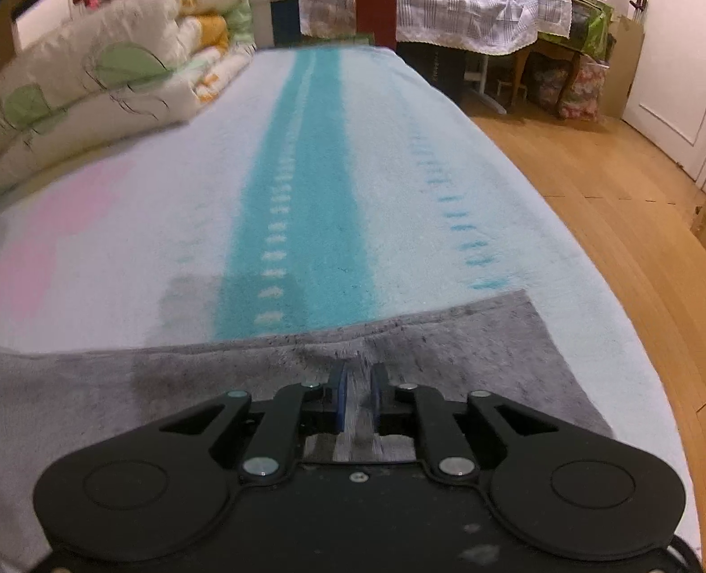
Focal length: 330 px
(1) Distance of the wooden floor at [597, 197] from the lens?
Solution: Its depth is about 98.4 cm.
(2) What distance is the bed blanket at [306, 174] from the camera at?
Solution: Somewhere near 33.2 cm.
(3) The bed blanket at [306, 174] to the wooden floor at [597, 197], how far?
Solution: Straight line: 119.2 cm.
(4) Given the spot at [429, 290] and the spot at [451, 61], return the one farther from the camera.
Solution: The spot at [451, 61] is the farther one.
